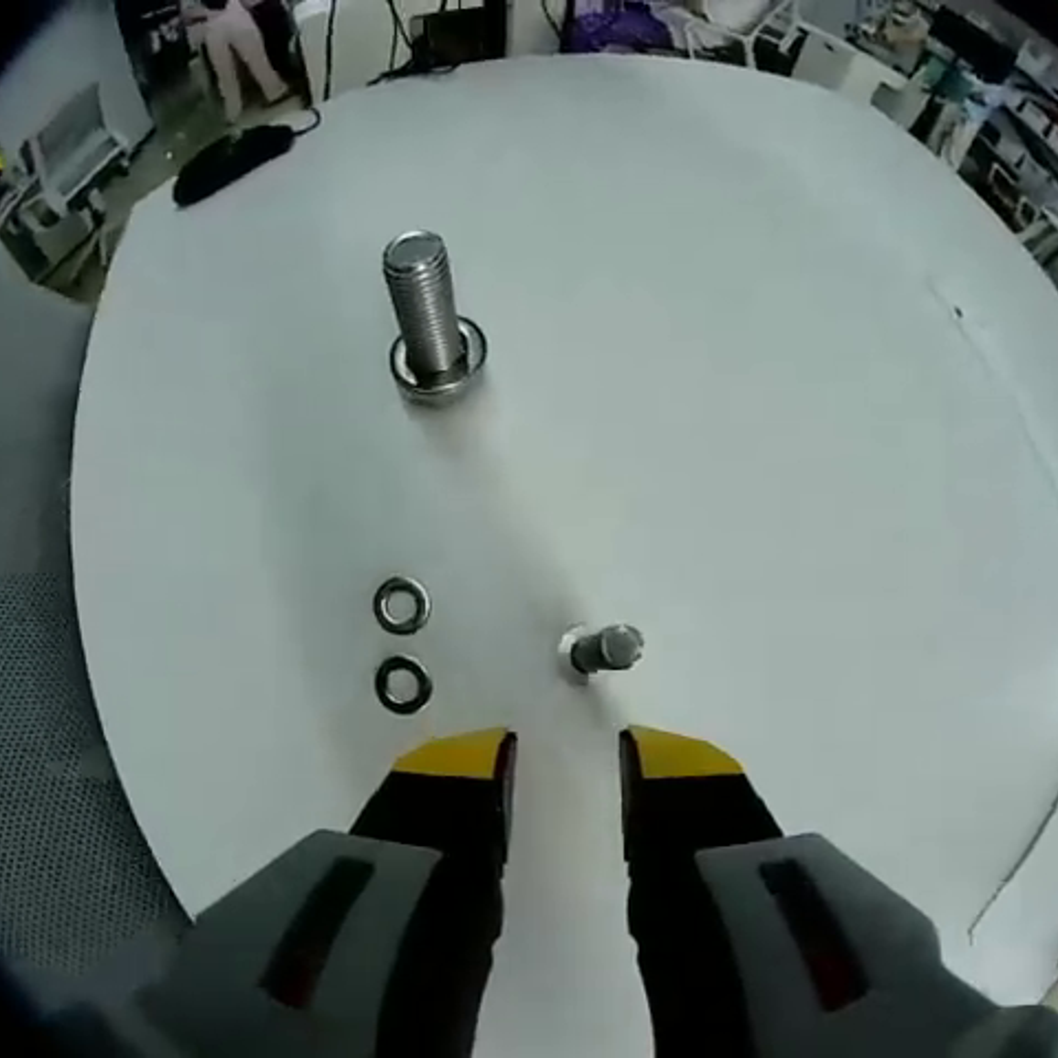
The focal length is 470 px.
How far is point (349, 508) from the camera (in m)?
0.157
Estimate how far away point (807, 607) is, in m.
0.154
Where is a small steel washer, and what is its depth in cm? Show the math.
Location: (402, 585)
Edge pixels: (402, 578), (402, 633)
Span in the image = 633 - 578 = 55 px
Real span ≈ 1.8 cm
Depth = focal length × real span / span in the image = 470 × 1.8 / 55 = 15.4 cm
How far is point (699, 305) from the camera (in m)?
0.194
